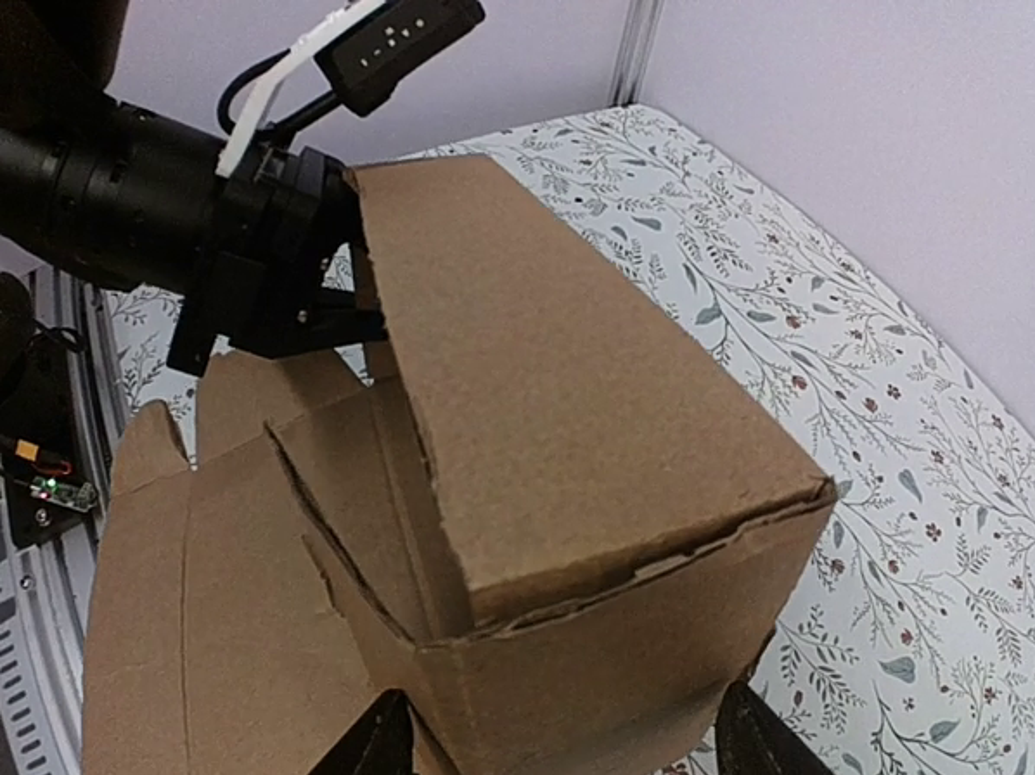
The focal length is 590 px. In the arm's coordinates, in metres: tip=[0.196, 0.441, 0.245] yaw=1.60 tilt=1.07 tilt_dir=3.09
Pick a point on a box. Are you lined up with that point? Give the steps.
Box: pixel (547, 535)
Going straight down, the gripper lands at: (563, 715)
Error right in the picture ≈ -0.009 m
Error up in the picture ≈ 0.013 m
Picture right, in the arm's axes = (cos(yaw), sin(yaw)) = (cos(1.60), sin(1.60)) = (-0.029, 1.000)
Picture up, in the arm's axes = (-sin(yaw), cos(yaw)) = (-1.000, -0.029)
Move = error right × picture right + error up × picture up = -0.009 × (-0.029, 1.000) + 0.013 × (-1.000, -0.029) = (-0.013, -0.009) m
New position = tip + move = (0.196, 0.441) + (-0.013, -0.009) = (0.183, 0.432) m
Distance to move = √((-0.013)² + (-0.009)²) = 0.016 m
Lined up (within 0.02 m)? 0.016 < 0.02, so yes
